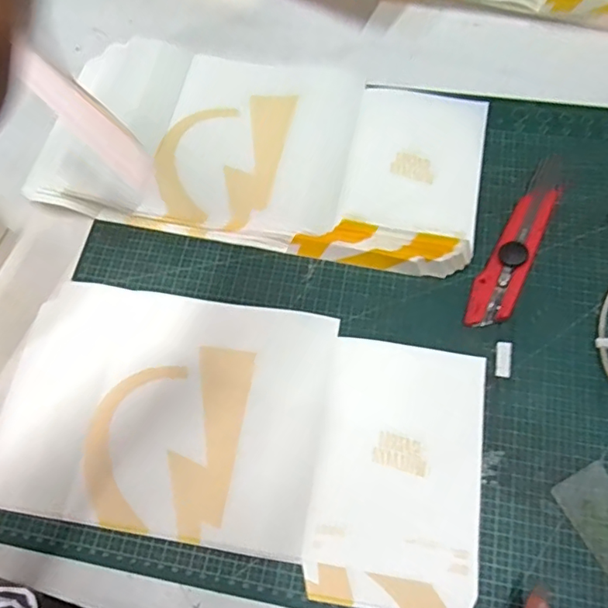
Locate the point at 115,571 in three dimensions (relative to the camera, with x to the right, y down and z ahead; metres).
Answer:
(-0.129, 0.184, 0.368)

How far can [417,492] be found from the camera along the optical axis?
1.217 feet

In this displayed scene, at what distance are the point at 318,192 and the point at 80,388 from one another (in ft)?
0.821

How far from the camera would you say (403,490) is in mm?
372

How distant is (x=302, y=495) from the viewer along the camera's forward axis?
14.81 inches

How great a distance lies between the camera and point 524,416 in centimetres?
39.0

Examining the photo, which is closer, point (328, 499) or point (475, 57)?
point (328, 499)

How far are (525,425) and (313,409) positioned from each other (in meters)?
0.153

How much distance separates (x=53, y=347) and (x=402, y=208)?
0.309 m

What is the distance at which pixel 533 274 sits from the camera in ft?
1.428

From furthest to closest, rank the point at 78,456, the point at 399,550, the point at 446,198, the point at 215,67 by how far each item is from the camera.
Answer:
1. the point at 215,67
2. the point at 446,198
3. the point at 78,456
4. the point at 399,550

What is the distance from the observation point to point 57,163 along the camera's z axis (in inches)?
18.80

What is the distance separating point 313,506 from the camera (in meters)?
0.372

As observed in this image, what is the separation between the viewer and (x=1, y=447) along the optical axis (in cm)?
40.3

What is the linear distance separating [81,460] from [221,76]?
0.371m

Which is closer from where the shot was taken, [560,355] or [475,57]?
[560,355]

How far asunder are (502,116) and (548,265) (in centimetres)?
15.5

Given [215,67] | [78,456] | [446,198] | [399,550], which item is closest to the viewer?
[399,550]

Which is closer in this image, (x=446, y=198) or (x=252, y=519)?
(x=252, y=519)

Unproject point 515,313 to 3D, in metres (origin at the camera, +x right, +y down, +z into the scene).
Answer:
(0.166, 0.008, 0.422)

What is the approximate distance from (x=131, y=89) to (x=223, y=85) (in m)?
0.086

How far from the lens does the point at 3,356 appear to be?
0.440 meters

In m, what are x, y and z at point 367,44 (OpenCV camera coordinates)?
(0.065, -0.263, 0.544)
